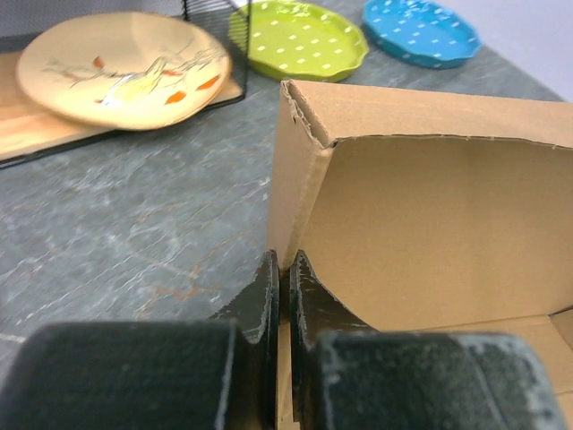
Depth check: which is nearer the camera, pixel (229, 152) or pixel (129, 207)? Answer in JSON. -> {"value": "pixel (129, 207)"}
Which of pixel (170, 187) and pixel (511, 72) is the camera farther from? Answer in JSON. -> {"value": "pixel (511, 72)"}
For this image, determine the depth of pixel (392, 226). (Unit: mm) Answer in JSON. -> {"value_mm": 198}
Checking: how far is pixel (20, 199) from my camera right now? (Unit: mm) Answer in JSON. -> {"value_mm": 295}
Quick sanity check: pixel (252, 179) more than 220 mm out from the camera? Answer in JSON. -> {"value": true}
